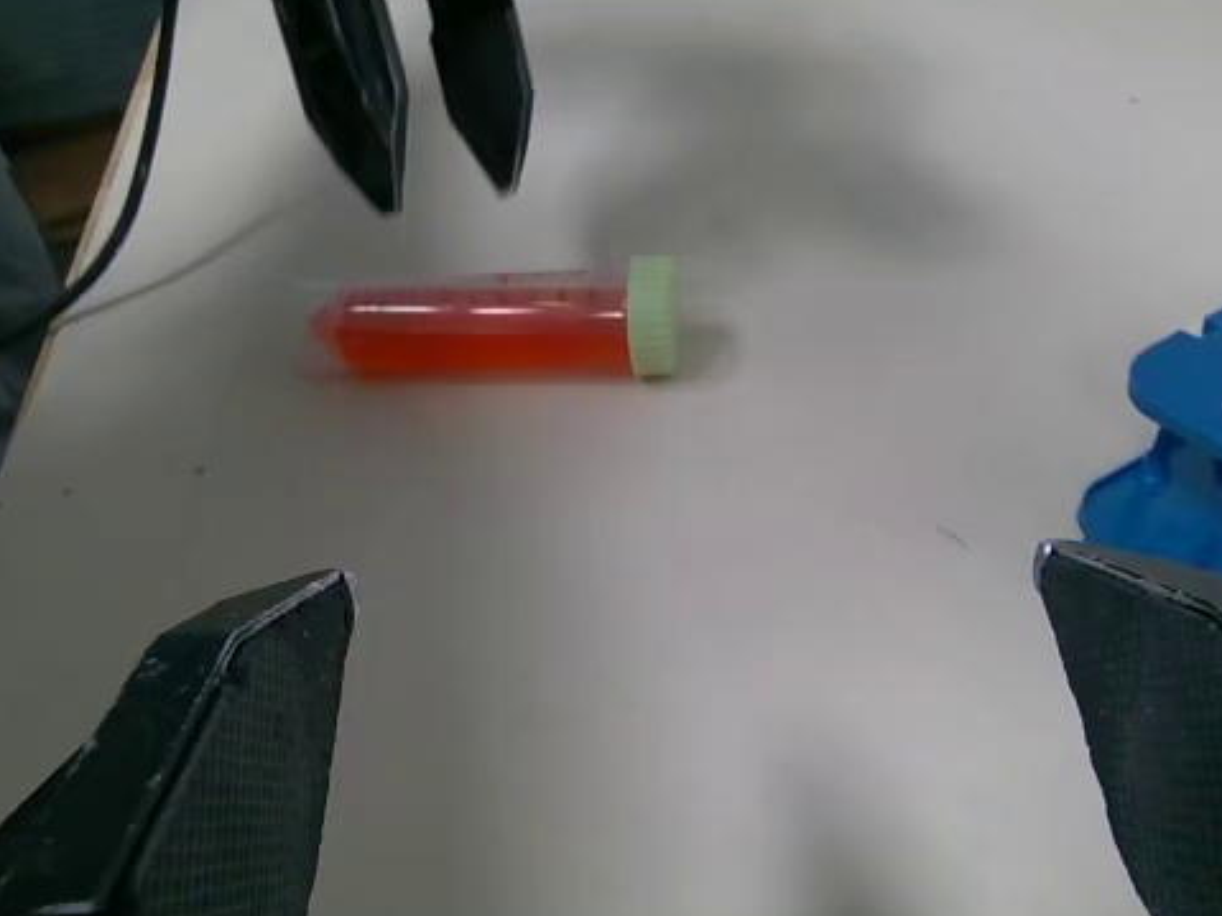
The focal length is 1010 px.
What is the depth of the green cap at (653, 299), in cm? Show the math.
True size ≈ 3.5 cm
Edges: (653, 256), (653, 376)
Size in pixels = 376 - 256 = 120 px
Depth = focal length · true size / size in pixels = 1010 · 3.5 / 120 = 29.5 cm
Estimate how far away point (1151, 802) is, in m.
0.08
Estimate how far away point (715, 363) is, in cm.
29.4
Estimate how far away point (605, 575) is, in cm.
24.3
